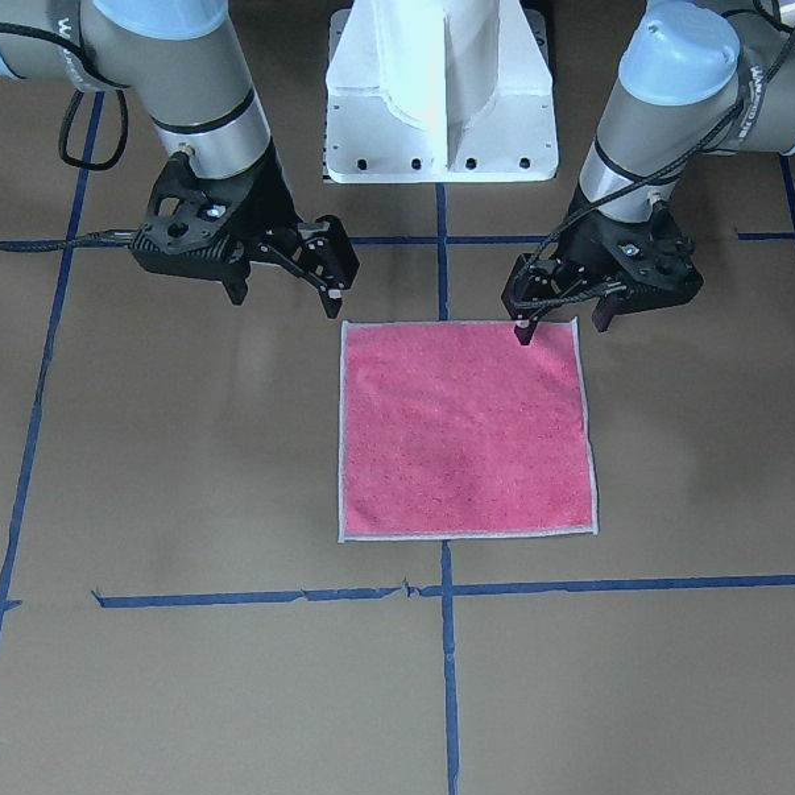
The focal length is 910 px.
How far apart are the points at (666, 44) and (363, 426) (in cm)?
44.4
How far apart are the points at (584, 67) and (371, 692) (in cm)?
79.3
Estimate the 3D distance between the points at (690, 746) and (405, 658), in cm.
26.0
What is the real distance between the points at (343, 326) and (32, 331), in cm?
31.4
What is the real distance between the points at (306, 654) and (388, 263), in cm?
42.7
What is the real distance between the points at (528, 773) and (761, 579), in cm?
28.1
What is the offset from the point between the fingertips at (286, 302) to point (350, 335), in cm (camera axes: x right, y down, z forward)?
3.7, 1.1, 11.7
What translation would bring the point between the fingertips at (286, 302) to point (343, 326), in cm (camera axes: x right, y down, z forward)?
2.8, 0.0, 12.5
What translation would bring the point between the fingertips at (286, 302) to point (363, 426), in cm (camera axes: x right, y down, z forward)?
5.7, 10.7, 7.4
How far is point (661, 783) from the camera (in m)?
0.772
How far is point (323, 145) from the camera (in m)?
1.034
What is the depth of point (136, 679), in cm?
78.9
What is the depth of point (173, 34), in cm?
56.0
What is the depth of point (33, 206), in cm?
99.0
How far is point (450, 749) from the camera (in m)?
0.778
